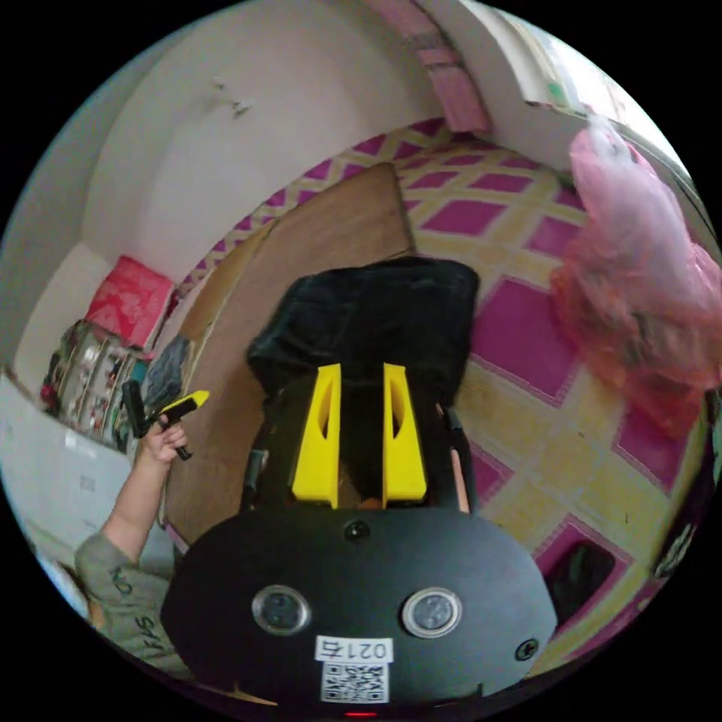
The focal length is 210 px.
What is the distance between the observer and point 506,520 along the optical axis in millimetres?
171

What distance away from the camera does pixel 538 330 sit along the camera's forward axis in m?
0.245

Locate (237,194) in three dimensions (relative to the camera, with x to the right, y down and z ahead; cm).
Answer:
(-101.8, -140.0, 122.1)

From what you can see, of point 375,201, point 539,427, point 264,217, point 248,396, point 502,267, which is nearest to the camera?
point 539,427

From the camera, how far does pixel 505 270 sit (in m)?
0.313

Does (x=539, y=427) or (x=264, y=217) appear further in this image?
(x=264, y=217)

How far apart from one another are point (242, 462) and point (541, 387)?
21.91 inches

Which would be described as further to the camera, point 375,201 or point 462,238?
point 375,201

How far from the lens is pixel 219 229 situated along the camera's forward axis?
1505 mm

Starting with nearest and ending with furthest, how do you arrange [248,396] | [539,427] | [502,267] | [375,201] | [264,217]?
[539,427] → [502,267] → [248,396] → [375,201] → [264,217]

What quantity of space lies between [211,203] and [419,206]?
6.181 feet

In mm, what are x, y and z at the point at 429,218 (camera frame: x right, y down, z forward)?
(184, -405, 487)

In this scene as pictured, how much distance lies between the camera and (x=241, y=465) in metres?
0.397

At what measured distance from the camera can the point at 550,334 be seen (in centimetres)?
23.4

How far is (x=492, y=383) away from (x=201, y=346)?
1.142 metres

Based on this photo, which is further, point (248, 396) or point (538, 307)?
point (248, 396)

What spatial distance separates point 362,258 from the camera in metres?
0.526

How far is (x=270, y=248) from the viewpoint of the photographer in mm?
1018

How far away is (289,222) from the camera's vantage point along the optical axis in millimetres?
1125

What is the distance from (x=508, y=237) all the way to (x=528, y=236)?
0.046 meters

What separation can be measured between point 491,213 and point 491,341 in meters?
0.381

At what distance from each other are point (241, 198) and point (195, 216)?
1.835 feet

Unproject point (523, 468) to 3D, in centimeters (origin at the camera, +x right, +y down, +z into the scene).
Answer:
(18.7, 11.8, 19.0)
